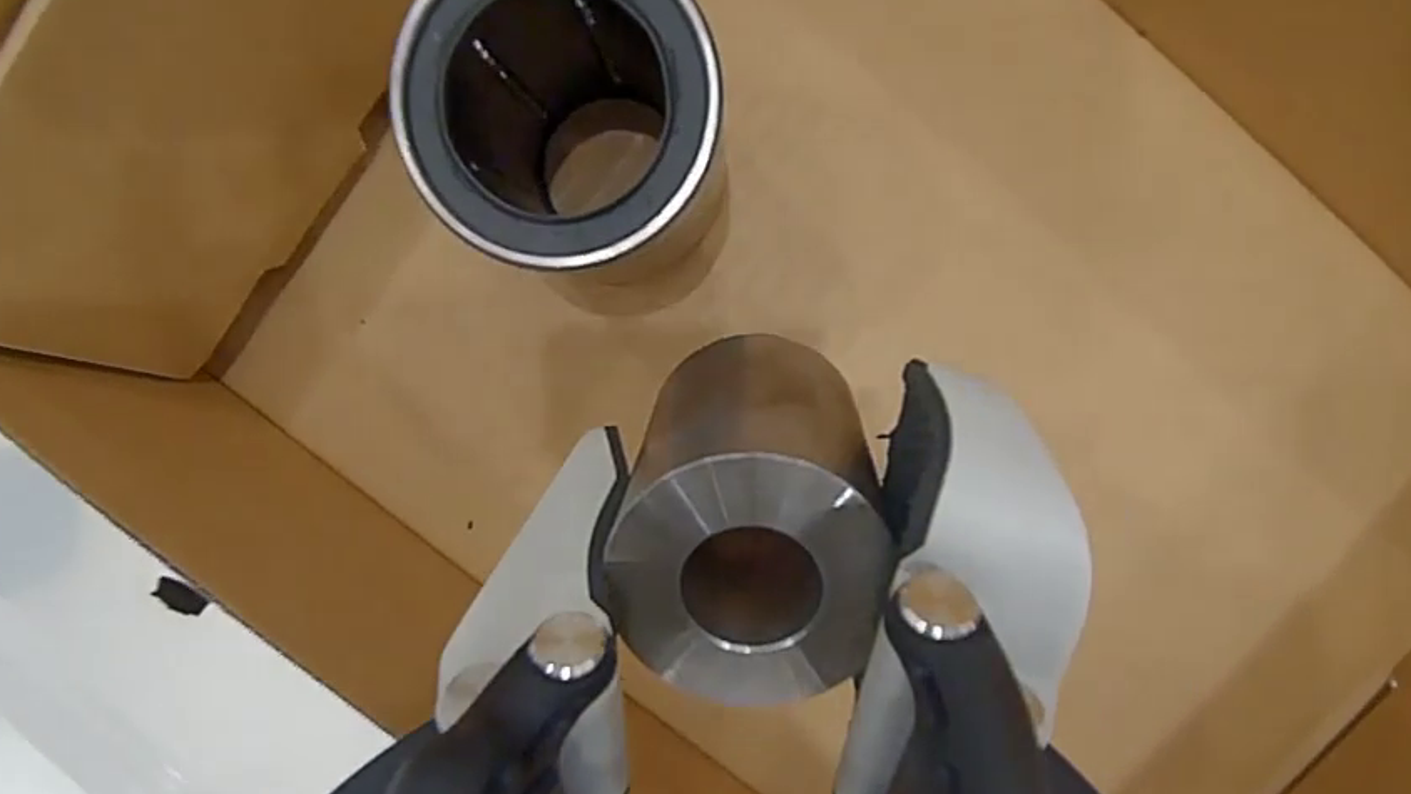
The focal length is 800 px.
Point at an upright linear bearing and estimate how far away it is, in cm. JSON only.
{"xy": [550, 91], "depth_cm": 16.1}
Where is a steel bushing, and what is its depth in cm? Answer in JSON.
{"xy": [746, 585], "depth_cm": 10.7}
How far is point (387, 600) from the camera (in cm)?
17.5
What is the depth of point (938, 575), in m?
0.09
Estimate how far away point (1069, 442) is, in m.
0.19
